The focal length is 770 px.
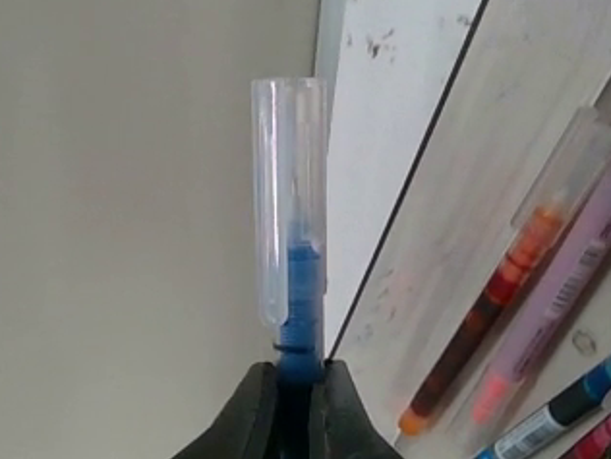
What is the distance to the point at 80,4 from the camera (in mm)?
273

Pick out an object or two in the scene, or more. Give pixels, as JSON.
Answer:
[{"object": "clear plastic cap", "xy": [290, 244]}]

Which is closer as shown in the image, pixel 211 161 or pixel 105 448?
pixel 211 161

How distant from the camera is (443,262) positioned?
249 mm

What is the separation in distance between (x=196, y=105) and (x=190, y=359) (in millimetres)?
124

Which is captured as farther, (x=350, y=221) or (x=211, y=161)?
(x=211, y=161)

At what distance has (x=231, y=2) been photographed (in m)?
0.302

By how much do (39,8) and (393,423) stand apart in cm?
19.5

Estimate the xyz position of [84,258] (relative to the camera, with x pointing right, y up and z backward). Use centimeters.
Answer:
(-9.0, -1.2, -31.3)

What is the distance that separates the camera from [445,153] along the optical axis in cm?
22.6

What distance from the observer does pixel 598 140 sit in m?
0.201

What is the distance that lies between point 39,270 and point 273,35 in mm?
133

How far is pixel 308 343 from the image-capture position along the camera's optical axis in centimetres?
13.0

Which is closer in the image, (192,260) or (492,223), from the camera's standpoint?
(492,223)

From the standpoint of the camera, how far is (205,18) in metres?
0.300

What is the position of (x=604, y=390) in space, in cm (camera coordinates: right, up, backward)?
(8.3, -4.4, -20.6)

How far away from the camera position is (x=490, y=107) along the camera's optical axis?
220 mm

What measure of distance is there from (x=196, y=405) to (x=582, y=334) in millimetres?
221
